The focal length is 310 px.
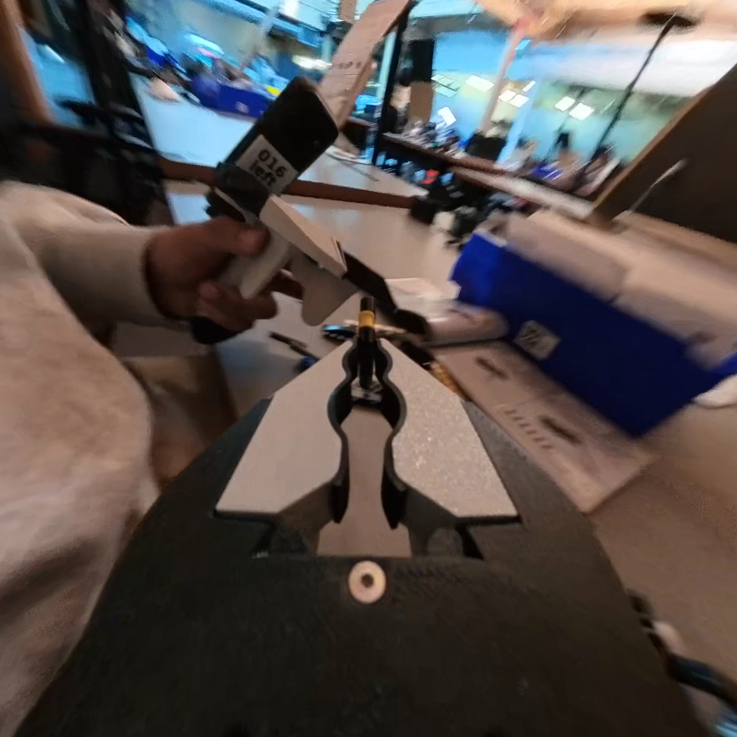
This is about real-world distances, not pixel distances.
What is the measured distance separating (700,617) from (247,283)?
13.20 inches

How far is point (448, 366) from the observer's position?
1.029 feet

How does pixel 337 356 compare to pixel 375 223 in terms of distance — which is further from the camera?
pixel 375 223

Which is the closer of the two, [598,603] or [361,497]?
[598,603]

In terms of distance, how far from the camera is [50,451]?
5.10 inches

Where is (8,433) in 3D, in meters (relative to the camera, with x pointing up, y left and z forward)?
(-0.026, 0.142, 0.122)

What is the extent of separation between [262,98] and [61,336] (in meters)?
2.058

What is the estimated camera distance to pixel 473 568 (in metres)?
0.052

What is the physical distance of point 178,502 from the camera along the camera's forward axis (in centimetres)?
6.6

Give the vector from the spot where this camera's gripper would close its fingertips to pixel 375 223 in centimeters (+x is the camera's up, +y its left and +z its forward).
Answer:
(31.0, -1.6, 54.1)

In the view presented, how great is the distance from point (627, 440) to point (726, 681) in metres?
0.192

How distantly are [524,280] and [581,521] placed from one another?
34.3 cm

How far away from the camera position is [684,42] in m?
3.926

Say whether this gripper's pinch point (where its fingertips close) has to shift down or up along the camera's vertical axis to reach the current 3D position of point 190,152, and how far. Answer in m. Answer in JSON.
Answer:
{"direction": "up", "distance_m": 0.463}

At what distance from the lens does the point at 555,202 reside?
1.980 metres

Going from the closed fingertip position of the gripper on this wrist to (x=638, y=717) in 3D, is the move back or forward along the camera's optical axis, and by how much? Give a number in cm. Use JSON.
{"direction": "back", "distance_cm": 11.5}

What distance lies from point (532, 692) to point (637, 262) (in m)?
0.347

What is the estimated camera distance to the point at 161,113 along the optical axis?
1.003 m

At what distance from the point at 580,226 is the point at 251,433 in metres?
0.393

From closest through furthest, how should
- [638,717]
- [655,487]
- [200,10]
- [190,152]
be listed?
[638,717] → [655,487] → [190,152] → [200,10]

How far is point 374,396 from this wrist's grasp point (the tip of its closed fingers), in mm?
113

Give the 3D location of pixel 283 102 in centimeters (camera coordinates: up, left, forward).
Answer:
(18.7, 6.0, 21.7)

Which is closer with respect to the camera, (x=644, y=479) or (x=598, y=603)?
(x=598, y=603)

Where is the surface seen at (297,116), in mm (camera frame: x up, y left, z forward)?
(182, 51, 223)

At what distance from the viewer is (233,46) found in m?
4.110

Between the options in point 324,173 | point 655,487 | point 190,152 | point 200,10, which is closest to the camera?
point 655,487

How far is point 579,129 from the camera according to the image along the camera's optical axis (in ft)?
15.331
